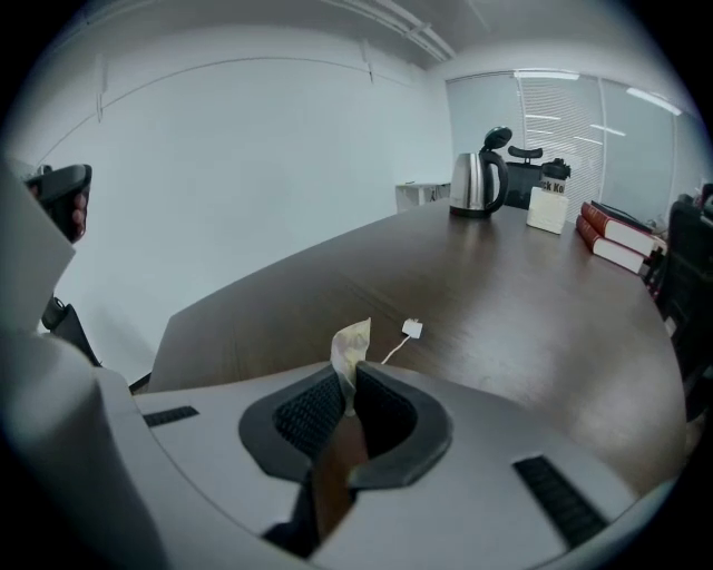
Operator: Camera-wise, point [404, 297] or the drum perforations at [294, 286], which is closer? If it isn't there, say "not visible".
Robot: not visible
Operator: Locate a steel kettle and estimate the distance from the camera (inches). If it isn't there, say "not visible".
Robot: [472, 184], 17.3 inches
